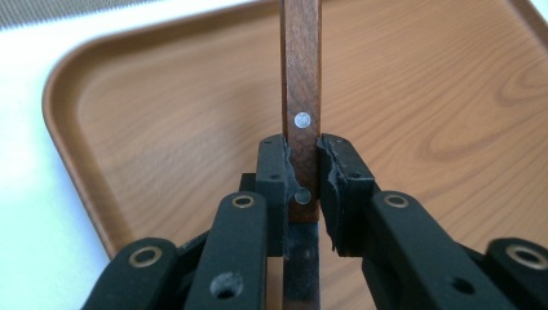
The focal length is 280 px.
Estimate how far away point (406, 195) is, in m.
0.07
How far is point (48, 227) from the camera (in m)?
0.11
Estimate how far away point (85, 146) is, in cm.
11.6
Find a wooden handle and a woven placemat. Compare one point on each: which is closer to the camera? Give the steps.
Wooden handle: at (299, 61), depth ≈ 9.3 cm
Woven placemat: at (27, 16), depth ≈ 13.0 cm
Depths: 9.3 < 13.0
Closer: wooden handle
